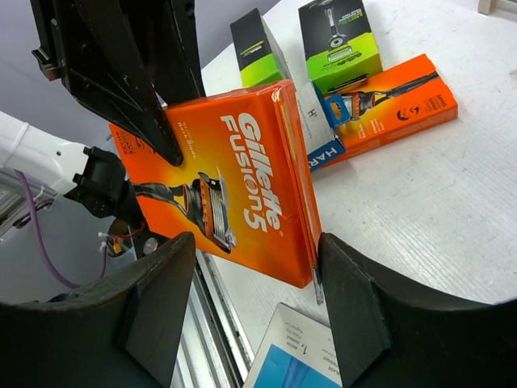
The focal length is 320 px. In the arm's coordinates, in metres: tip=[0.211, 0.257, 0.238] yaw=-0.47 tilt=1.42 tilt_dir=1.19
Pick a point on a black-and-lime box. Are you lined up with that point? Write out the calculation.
Black-and-lime box: at (342, 52)
Going straight down, the gripper lands at: (269, 245)
Offset right in the picture: about 0.035 m
Offset up in the picture: about 0.334 m
Picture right, in the arm's axes = (cos(yaw), sin(yaw)) = (cos(-0.47), sin(-0.47)) = (0.892, -0.453)
Picture up, in the arm's axes = (-sin(yaw), cos(yaw)) = (0.453, 0.892)
Move = offset right * picture right + offset up * picture up = 0.035 * (0.892, -0.453) + 0.334 * (0.453, 0.892) = (0.183, 0.282) m
Target = tip + move = (0.211, 0.257) + (0.183, 0.282) = (0.394, 0.539) m
Distance to move = sqrt(0.183^2 + 0.282^2) = 0.336 m
Lined up (within 0.02 m)? 0.336 >= 0.02, so no
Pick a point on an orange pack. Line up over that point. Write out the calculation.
Orange pack: at (405, 100)
Going straight down, the gripper lands at: (269, 245)
Offset right in the picture: about 0.093 m
Offset up in the picture: about 0.238 m
Picture right, in the arm's axes = (cos(yaw), sin(yaw)) = (cos(-0.47), sin(-0.47)) = (0.892, -0.453)
Picture up, in the arm's axes = (-sin(yaw), cos(yaw)) = (0.453, 0.892)
Move = offset right * picture right + offset up * picture up = 0.093 * (0.892, -0.453) + 0.238 * (0.453, 0.892) = (0.191, 0.170) m
Target = tip + move = (0.211, 0.257) + (0.191, 0.170) = (0.402, 0.427) m
Distance to move = sqrt(0.191^2 + 0.170^2) = 0.256 m
Lined up already (within 0.02 m)? 0.256 >= 0.02, so no
